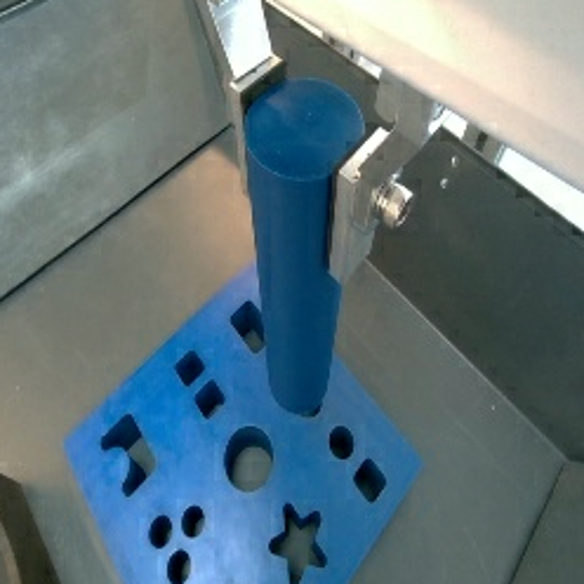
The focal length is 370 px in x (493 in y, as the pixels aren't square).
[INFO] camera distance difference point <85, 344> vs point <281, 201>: 0.295 metres.
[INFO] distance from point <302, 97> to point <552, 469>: 0.397 metres.
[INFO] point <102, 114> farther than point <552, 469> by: 0.107 metres.
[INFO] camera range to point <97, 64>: 0.467 metres.
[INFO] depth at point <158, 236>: 0.480 metres.
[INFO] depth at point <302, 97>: 0.125 metres.
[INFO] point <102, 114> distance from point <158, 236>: 0.143 metres.
